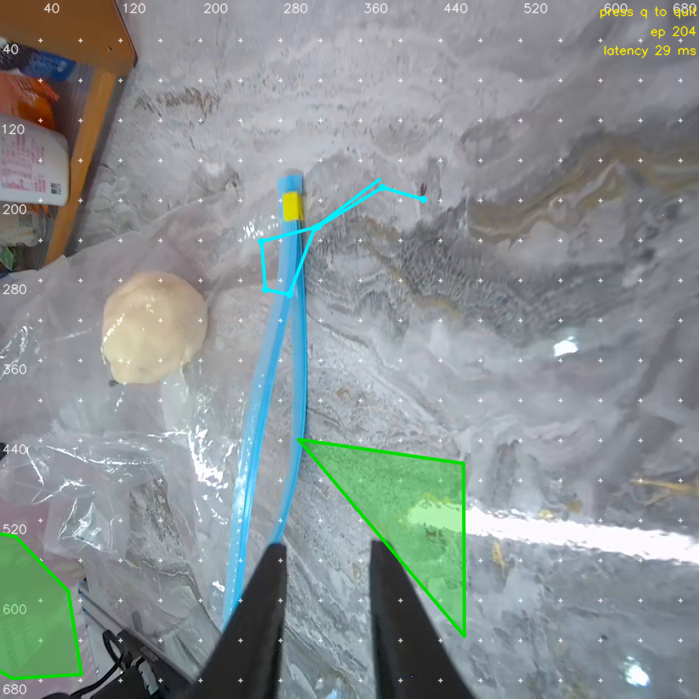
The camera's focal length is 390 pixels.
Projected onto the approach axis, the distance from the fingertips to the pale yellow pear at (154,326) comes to 18.4 cm.
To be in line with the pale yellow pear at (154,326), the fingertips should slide 11.9 cm left.
